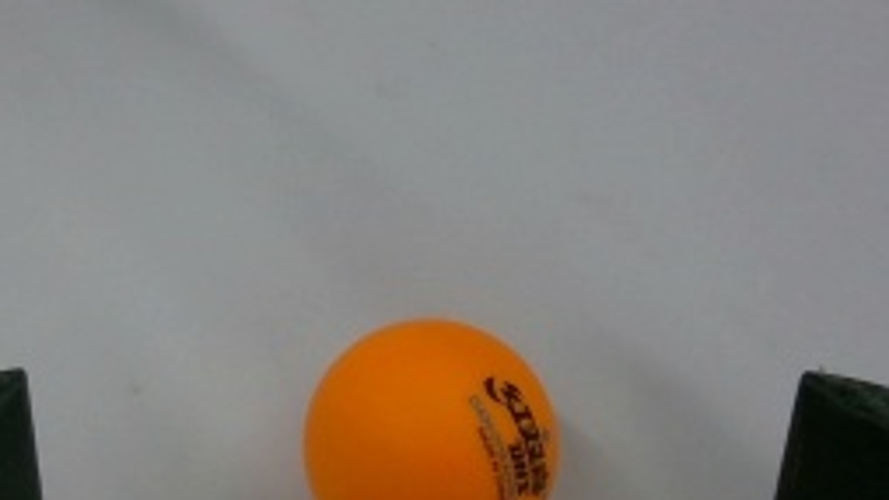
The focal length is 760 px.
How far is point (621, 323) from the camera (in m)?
0.154
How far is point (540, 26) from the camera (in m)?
0.198
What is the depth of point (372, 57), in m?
0.192
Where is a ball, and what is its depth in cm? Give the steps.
Location: (435, 445)
Edges: (306, 447), (558, 447)
Size in the image = 558 − 306 = 252 px
True size ≈ 3.7 cm
Depth = focal length × true size / size in the image = 760 × 3.7 / 252 = 11.2 cm
